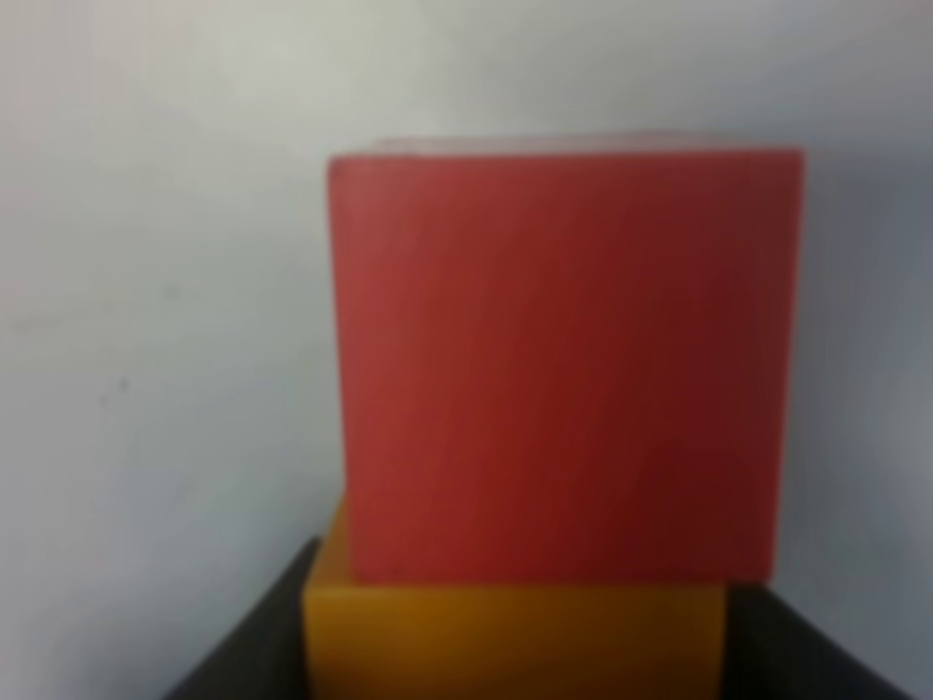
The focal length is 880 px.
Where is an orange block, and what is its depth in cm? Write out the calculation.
Position in the image: (510, 642)
Opposite edges: (302, 602), (725, 602)
Size in the image = 725 − 302 = 423 px
Actual size ≈ 4.4 cm
Distance from the camera = focal length × actual size ÷ size in the image = 880 × 4.4 ÷ 423 = 9.2 cm
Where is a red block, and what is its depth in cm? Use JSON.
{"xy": [561, 366], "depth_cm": 8.1}
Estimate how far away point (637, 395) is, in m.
0.082
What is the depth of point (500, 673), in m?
0.095
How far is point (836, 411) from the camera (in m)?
0.125
